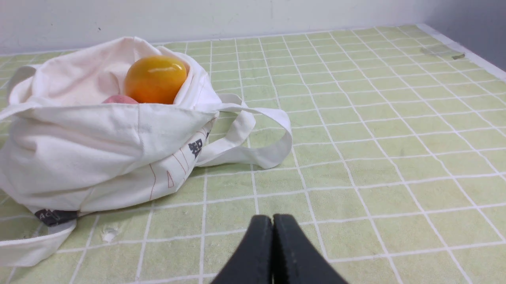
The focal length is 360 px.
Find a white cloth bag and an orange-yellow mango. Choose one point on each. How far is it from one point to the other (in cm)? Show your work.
White cloth bag: at (98, 154), depth ≈ 27.8 cm
Orange-yellow mango: at (155, 79), depth ≈ 36.0 cm
Offset across the image ≈ 7.6 cm
Depth offset = 36.0 − 27.8 = 8.2 cm
Total distance = √(offset across the image² + depth offset²) = √(7.6² + 8.2²) = 11.2 cm
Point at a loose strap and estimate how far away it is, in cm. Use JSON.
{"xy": [253, 138], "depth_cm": 42.0}
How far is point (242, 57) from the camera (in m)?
0.64
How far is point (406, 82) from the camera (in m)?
0.54
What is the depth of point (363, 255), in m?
0.28
